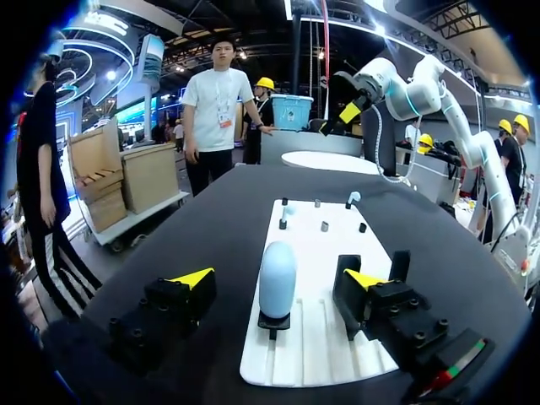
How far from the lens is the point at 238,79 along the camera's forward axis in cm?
94.5

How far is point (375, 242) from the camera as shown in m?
0.215

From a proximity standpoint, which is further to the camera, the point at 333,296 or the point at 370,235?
the point at 370,235

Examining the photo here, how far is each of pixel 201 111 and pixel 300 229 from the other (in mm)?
1055

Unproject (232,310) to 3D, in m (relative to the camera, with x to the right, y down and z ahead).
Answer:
(-0.038, 0.087, 0.128)

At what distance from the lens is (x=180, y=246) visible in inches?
8.00

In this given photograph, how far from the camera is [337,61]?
380.0 cm

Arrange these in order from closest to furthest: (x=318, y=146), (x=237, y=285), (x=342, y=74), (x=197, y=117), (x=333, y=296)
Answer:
(x=333, y=296) < (x=237, y=285) < (x=342, y=74) < (x=197, y=117) < (x=318, y=146)

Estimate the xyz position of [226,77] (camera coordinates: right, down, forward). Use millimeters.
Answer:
(-330, -830, 884)

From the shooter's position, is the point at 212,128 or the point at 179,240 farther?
the point at 212,128

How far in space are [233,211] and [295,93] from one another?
9.533 feet

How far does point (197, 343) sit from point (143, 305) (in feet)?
0.221

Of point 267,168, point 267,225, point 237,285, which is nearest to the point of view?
point 237,285

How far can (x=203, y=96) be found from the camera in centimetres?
87.4

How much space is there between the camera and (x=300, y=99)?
1.279 m

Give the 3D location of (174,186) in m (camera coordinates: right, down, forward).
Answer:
(-1.018, -0.201, 1.526)

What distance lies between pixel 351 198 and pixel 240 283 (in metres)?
0.244

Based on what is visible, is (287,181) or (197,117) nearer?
(287,181)

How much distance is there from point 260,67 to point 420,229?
6448 mm

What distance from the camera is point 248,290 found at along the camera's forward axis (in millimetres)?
150

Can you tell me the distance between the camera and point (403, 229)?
0.258m

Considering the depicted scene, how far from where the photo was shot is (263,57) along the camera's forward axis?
172.45 inches

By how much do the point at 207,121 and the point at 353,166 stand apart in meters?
0.914
